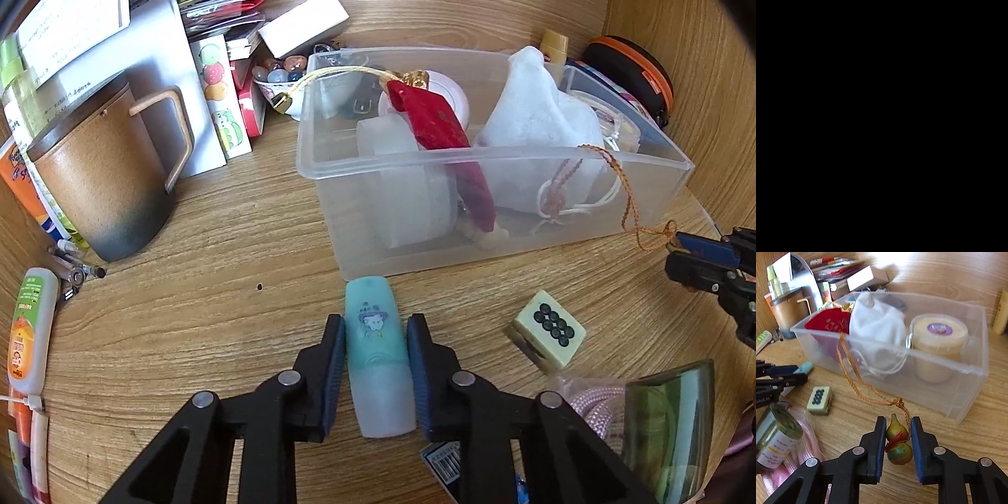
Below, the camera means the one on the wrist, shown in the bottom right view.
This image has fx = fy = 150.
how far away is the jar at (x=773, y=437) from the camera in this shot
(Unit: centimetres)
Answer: 9 cm
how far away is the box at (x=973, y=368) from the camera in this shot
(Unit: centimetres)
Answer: 9 cm
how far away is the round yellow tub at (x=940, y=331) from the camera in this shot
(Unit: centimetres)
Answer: 15 cm
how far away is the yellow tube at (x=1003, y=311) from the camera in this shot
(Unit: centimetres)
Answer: 22 cm
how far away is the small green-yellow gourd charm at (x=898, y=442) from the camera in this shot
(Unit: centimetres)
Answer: 10 cm
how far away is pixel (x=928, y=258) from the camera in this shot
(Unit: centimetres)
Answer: 26 cm
